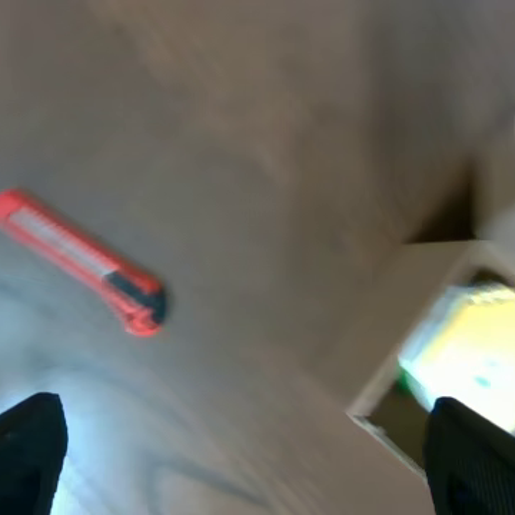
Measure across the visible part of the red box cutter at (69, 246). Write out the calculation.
Actual span: about 14.7 cm
Edges: (2, 193), (162, 320)
Span in pixels = sqrt((162 - 2)^2 + (320 - 193)^2) = 204 px
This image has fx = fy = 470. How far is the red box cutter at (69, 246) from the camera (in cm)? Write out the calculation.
Distance from the camera = focal length * actual span / span in pixels = 470 * 14.7 / 204 = 33.9 cm
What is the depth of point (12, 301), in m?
0.336
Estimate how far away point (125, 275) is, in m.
0.344
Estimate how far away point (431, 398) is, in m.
0.290
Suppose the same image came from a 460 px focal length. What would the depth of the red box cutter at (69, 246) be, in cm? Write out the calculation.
Distance from the camera = focal length * actual span / span in pixels = 460 * 14.7 / 204 = 33.1 cm
